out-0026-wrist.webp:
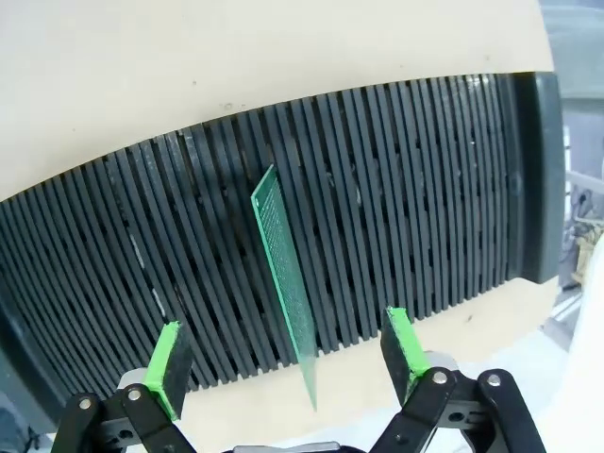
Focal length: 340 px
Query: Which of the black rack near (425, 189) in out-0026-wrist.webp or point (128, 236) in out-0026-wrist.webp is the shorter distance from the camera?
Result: point (128, 236) in out-0026-wrist.webp
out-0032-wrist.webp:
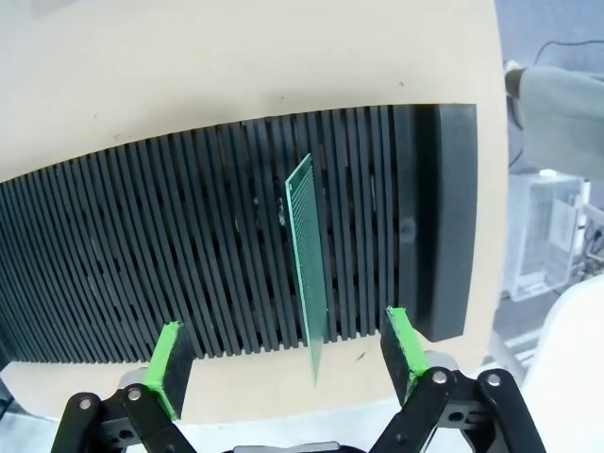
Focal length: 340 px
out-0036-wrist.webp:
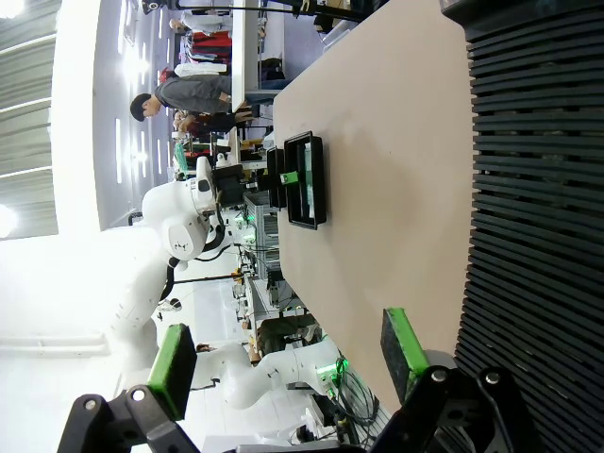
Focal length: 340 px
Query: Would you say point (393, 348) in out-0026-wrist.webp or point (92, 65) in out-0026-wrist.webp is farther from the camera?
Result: point (92, 65) in out-0026-wrist.webp
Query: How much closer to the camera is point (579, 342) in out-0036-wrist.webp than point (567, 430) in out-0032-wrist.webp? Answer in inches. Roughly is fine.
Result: 12
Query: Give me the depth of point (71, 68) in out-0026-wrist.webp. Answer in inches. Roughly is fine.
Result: 7
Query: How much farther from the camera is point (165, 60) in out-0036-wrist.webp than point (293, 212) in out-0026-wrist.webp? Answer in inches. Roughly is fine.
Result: 223
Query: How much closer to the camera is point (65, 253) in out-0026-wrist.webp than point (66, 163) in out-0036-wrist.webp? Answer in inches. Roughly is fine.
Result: 128
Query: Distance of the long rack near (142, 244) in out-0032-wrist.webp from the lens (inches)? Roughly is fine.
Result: 9
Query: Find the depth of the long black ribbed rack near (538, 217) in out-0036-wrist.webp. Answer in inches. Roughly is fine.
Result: 8
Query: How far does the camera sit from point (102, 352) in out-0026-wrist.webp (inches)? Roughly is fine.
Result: 8
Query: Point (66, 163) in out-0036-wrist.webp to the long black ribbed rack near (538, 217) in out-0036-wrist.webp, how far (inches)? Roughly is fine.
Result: 179
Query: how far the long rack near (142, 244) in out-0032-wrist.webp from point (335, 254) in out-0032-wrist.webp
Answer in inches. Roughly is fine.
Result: 5
